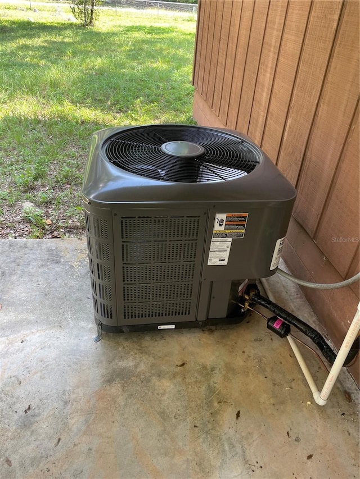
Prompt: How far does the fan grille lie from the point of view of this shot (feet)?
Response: I'd say 5.9 ft.

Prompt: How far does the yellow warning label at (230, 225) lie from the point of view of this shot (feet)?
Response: I'd say 5.6 ft.

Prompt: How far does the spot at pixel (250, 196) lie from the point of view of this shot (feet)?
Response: I'd say 5.5 ft.

